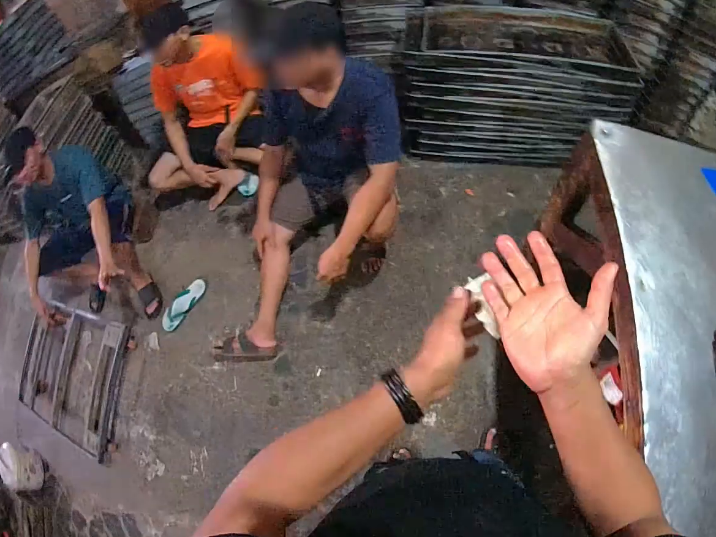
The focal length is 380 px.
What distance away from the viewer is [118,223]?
54.20 inches

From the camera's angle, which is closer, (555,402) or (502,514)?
(555,402)

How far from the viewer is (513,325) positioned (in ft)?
1.122

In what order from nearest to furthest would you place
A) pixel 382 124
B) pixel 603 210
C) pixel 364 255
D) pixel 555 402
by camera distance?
pixel 555 402 < pixel 603 210 < pixel 382 124 < pixel 364 255

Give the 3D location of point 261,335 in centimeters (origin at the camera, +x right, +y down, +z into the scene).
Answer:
(-37.2, 24.7, 138.6)

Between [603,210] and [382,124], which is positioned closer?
[603,210]

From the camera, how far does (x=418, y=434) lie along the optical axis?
1.169 metres

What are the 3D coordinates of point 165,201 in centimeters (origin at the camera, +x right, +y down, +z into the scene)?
(-96.2, -34.1, 167.7)

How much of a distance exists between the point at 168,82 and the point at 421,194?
119.0 cm

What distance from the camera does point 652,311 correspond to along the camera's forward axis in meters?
0.492

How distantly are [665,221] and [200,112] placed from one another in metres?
1.629

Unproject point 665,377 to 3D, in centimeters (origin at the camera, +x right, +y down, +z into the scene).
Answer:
(49.4, 17.1, 44.2)

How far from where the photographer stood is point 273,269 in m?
1.332

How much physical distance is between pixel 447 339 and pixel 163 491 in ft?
4.716

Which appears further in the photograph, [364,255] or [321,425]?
[364,255]

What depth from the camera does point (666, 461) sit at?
1.244 feet

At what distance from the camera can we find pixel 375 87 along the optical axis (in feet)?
3.279

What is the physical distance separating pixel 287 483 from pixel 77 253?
160.9 centimetres

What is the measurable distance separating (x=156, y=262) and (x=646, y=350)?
1.760m

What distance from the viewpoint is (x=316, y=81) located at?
95.0 centimetres

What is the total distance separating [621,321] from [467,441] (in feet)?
2.809

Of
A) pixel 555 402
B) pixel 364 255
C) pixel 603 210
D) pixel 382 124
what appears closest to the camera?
pixel 555 402

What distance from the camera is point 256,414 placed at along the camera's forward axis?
1.286m
